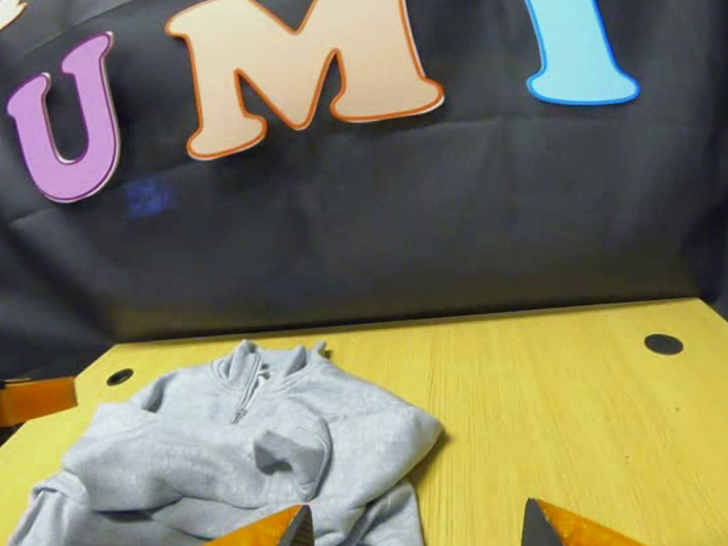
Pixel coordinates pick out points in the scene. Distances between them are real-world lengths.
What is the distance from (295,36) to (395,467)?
63.2 centimetres

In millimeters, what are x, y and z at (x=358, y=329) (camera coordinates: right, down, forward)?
(-9, 103, 677)

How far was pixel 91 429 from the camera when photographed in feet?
1.465

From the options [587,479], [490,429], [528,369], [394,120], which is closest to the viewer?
[587,479]

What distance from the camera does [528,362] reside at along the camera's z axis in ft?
1.612

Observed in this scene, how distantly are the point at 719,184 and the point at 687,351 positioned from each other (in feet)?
1.071

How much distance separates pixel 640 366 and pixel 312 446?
39.7 cm

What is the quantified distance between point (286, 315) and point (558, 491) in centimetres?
51.7

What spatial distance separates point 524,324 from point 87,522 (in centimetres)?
64.4

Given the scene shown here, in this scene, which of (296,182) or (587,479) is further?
(296,182)

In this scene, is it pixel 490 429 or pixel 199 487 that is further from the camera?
pixel 490 429

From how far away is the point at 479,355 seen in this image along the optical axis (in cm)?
52.9

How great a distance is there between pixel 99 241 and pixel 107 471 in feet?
1.623

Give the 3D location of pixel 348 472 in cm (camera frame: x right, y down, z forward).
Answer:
(-1.7, 18.4, 31.2)

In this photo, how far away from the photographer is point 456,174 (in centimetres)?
57.5

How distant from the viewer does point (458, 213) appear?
591mm

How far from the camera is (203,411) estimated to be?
19.85 inches

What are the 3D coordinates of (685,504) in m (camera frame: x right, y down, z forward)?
(0.260, 0.205, 0.220)

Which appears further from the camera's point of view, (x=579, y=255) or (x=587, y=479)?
(x=579, y=255)

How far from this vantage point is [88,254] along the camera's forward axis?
67.2 centimetres

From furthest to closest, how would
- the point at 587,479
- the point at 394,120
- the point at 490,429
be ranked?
the point at 394,120
the point at 490,429
the point at 587,479

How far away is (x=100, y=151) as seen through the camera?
0.572 meters

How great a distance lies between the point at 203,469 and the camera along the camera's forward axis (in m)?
0.326
